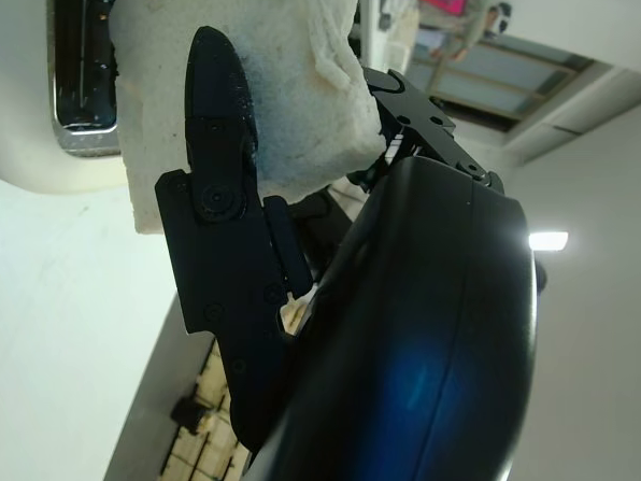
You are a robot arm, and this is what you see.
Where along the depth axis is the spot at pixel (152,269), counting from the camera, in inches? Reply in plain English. The estimated depth of the spot at pixel (152,269) from the camera is 18.7 inches.
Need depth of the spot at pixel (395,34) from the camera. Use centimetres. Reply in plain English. The range from the camera to the spot at pixel (395,34) is 142.9 centimetres.
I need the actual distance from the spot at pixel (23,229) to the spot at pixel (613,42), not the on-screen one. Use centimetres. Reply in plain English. Between the spot at pixel (23,229) and the spot at pixel (613,42), the distance is 326.8 centimetres.
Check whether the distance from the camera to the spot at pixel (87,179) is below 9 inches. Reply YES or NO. YES
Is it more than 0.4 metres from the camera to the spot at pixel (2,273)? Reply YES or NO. NO
